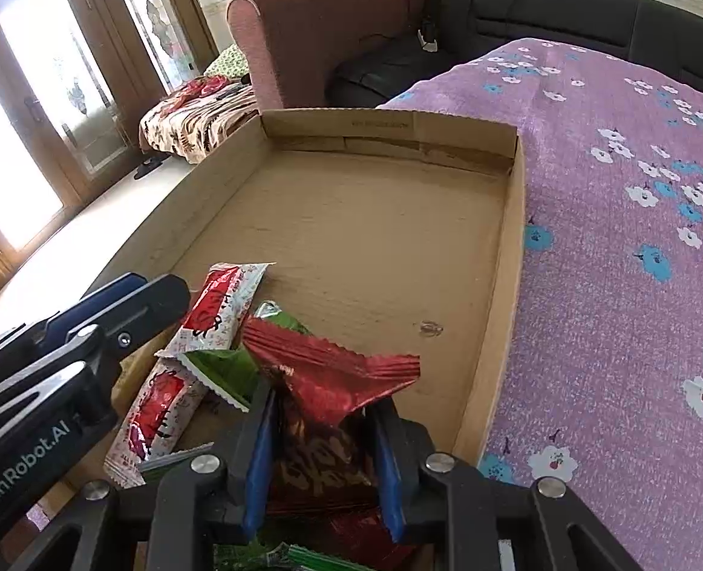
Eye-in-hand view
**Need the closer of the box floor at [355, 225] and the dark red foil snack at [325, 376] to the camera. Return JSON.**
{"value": "dark red foil snack"}

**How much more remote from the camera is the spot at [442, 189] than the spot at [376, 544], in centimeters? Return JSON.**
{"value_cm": 13.4}

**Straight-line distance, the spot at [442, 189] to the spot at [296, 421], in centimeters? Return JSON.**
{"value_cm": 18.2}

